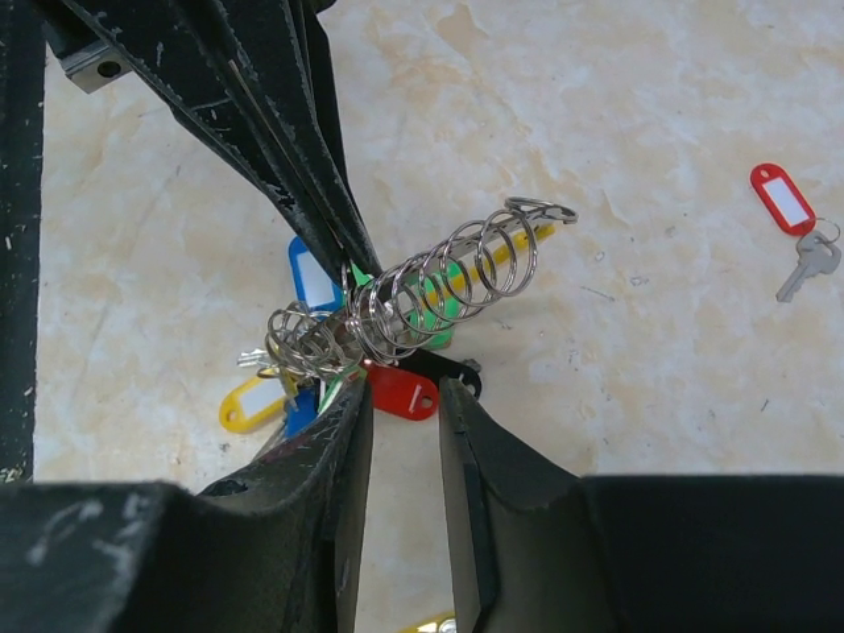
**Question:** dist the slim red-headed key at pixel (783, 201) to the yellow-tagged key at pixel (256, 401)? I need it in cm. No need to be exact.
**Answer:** 32 cm

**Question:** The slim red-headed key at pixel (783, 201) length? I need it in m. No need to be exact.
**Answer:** 0.05 m

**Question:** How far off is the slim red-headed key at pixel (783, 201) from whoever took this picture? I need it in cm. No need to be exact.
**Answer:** 30 cm

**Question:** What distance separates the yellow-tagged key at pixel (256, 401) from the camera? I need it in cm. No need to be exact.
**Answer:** 24 cm

